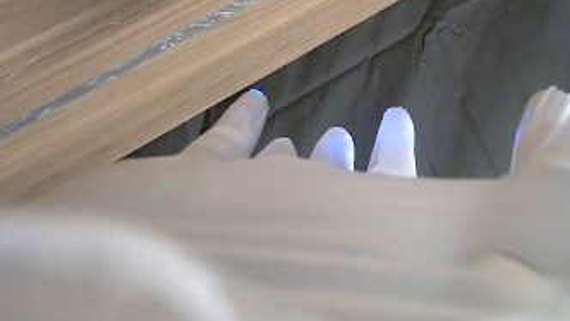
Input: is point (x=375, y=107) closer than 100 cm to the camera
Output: Yep.
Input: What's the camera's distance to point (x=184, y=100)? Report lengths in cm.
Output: 48.3 cm, roughly.
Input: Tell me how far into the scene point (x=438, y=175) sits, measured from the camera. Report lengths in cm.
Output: That's 56.8 cm.
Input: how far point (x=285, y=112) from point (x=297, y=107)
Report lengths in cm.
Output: approx 1.9 cm
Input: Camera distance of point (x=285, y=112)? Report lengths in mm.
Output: The depth is 571 mm.
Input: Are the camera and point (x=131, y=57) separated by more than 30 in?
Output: Nope.
